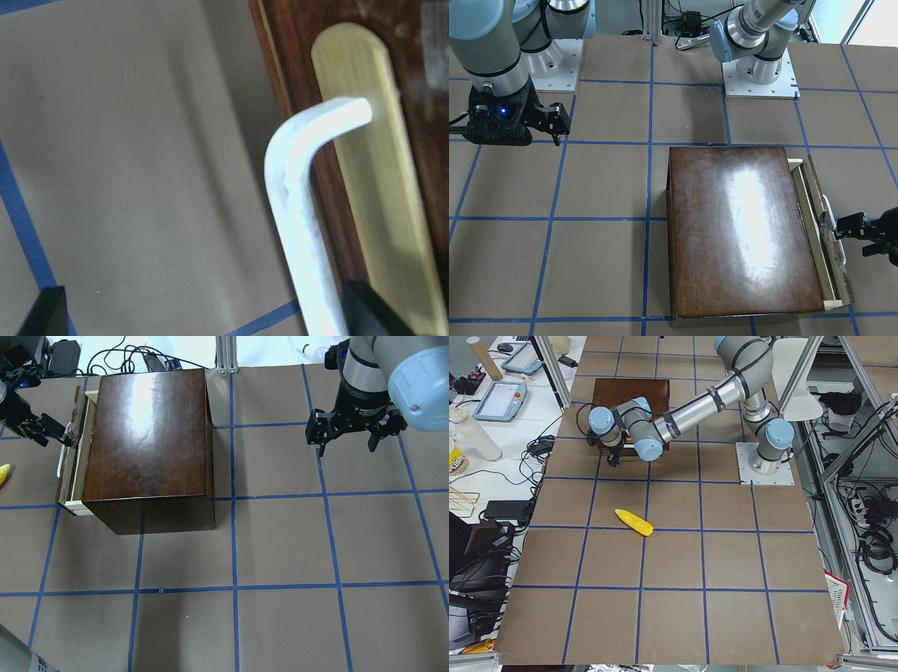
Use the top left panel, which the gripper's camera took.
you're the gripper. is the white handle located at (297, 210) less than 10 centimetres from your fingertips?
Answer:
Yes.
